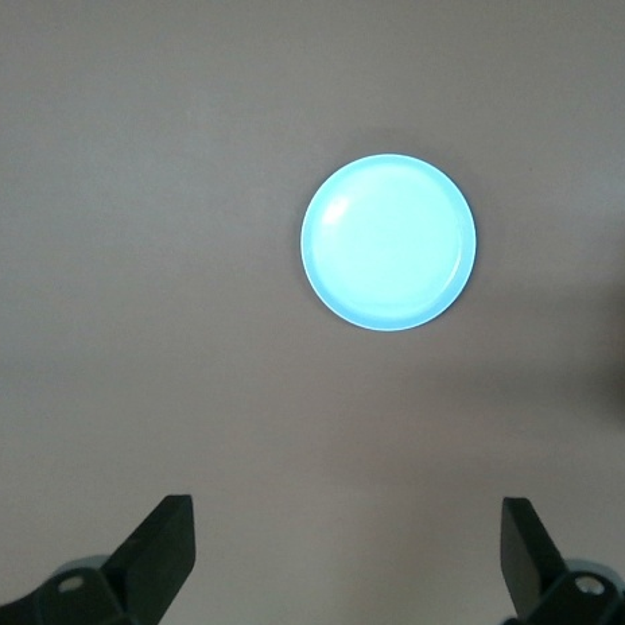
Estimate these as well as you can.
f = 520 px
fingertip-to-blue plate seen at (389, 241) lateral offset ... right: 0.02 m
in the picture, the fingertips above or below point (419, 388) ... below
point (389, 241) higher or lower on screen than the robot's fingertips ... higher
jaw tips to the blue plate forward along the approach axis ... 0.42 m
